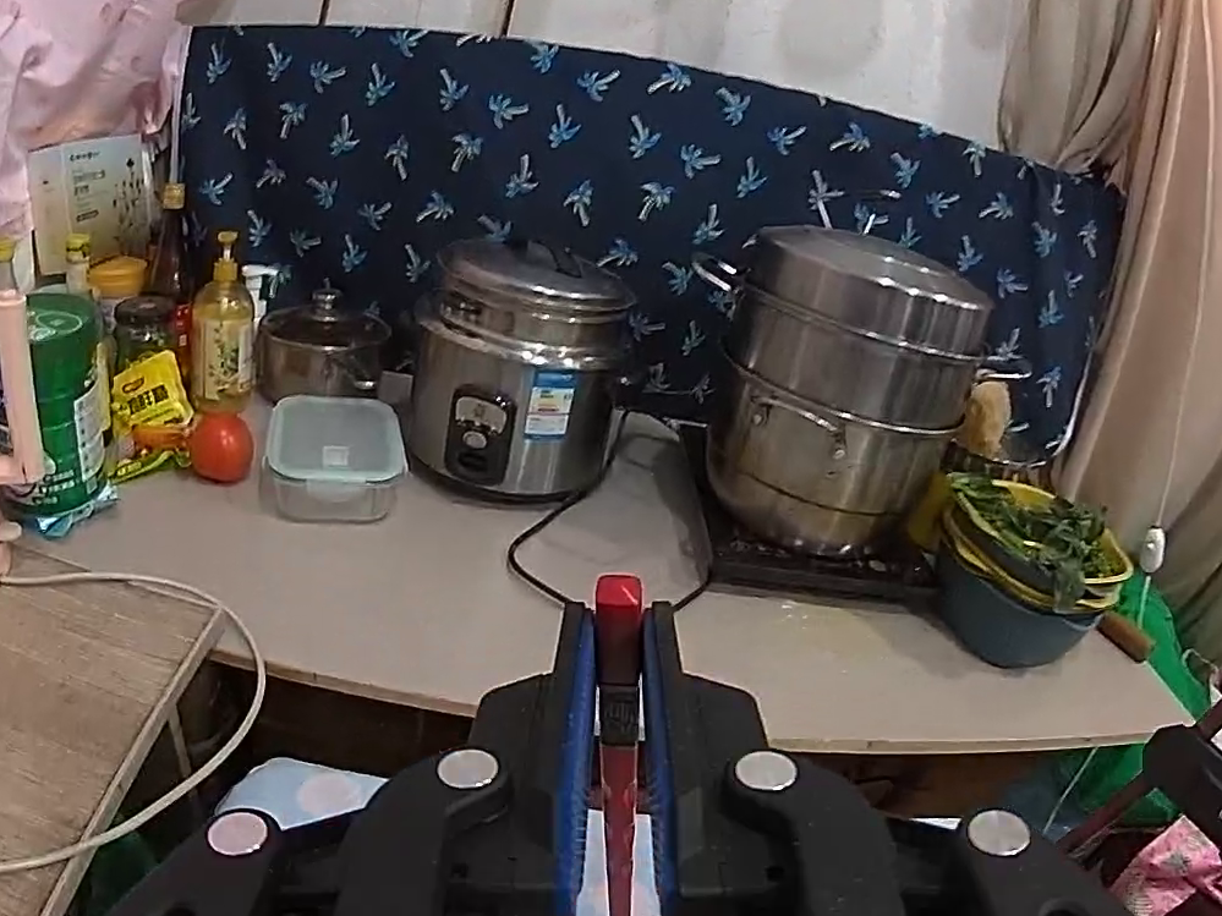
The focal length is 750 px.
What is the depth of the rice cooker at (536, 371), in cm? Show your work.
Actual size ≈ 23.8 cm
Opposite edges: (417, 357), (626, 382)
Size in the image = √((626 − 417)² + (382 − 357)²) = 210 px
Distance = focal length × actual size ÷ size in the image = 750 × 23.8 ÷ 210 = 85.0 cm
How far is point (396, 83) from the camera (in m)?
0.923
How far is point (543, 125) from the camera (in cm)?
95.3
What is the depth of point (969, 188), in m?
1.001
